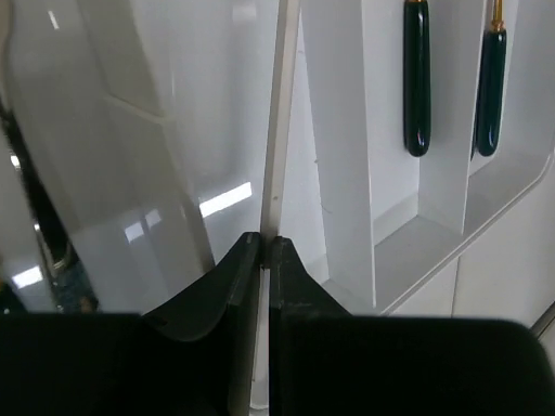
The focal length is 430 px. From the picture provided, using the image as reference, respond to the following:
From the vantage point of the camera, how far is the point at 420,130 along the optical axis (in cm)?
22.4

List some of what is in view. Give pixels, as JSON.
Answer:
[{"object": "thin pale chopstick", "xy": [279, 116]}]

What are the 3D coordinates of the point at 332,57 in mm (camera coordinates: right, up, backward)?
(21, 57, -161)

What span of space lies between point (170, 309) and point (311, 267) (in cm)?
14.4

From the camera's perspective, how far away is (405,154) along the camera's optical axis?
0.787 ft

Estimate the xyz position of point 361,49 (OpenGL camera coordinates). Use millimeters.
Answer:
(30, 56, -148)

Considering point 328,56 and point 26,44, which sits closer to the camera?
point 26,44

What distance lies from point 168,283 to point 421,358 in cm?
15.0

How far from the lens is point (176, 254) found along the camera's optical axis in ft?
0.54

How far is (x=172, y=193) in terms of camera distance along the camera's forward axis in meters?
0.15

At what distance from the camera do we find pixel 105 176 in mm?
139

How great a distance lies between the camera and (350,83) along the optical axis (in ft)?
0.53

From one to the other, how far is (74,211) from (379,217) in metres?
0.17

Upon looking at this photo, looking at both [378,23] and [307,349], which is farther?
[378,23]

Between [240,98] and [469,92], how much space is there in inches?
4.79

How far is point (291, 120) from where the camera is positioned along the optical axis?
0.18m

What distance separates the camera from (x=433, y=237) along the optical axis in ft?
0.83

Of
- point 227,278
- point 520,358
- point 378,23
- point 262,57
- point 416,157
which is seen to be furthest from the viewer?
point 416,157
